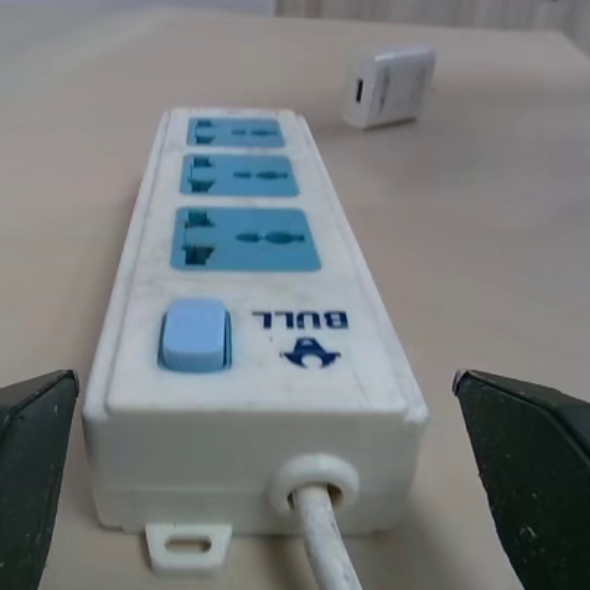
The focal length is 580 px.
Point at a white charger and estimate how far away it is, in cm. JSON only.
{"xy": [386, 87], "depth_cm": 30.7}
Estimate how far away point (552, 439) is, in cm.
7.4
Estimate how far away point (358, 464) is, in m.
0.105
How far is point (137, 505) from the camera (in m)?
0.110
